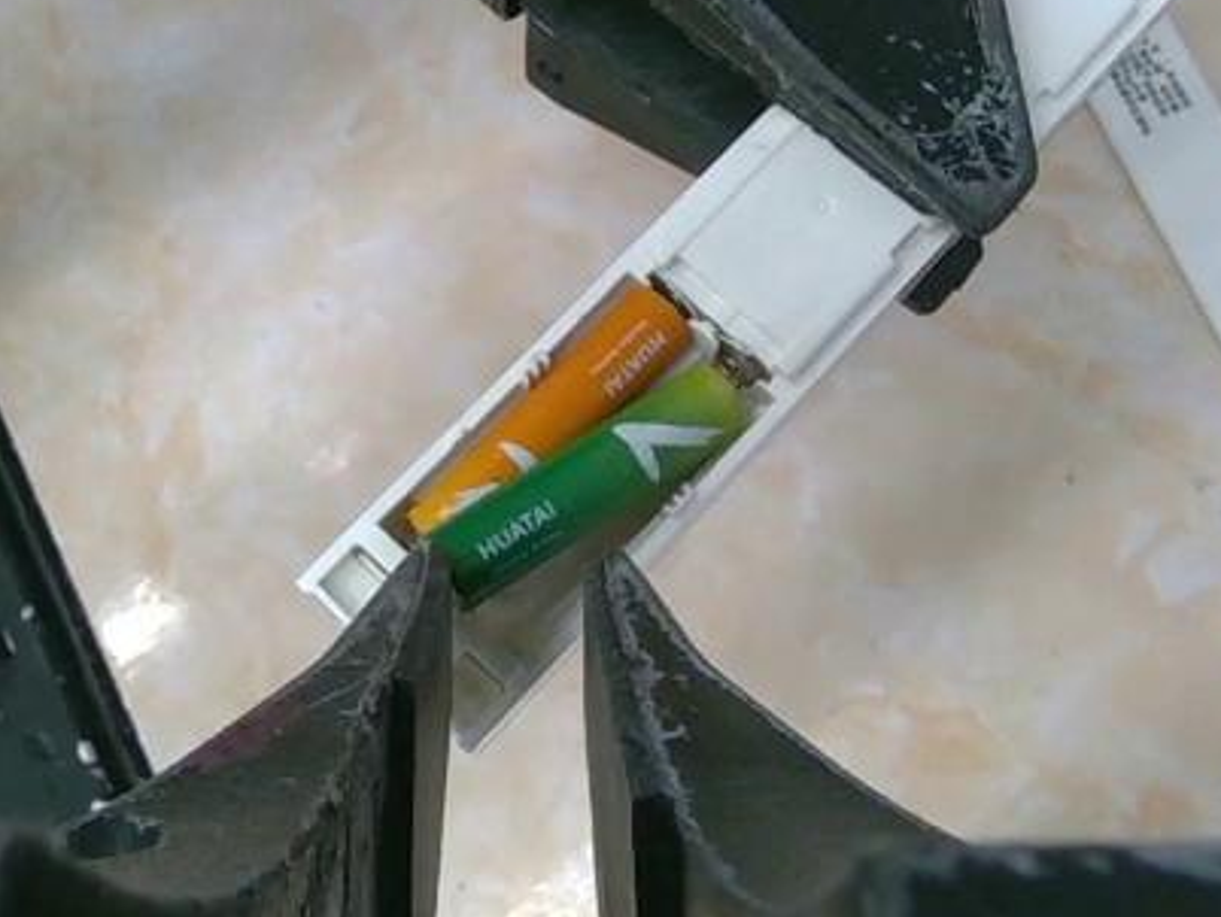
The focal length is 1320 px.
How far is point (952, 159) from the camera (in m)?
0.162
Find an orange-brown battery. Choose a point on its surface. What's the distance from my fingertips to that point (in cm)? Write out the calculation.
Where the fingertips would meet: pixel (518, 579), depth ~ 14.9 cm
Orange-brown battery: pixel (612, 365), depth ~ 16.2 cm
Ahead = object depth - fingertip depth = 16.2 - 14.9 = 1.3 cm
Right of the fingertips ~ 1.1 cm
Down from the fingertips ~ -2.4 cm
Straight-line distance = sqrt(ahead**2 + right**2 + down**2) = sqrt(1.3**2 + 1.1**2 + (-2.4)**2) = 2.9 cm
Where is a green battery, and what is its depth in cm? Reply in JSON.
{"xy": [636, 456], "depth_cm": 15.9}
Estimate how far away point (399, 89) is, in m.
0.402
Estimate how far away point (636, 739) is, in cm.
9.2
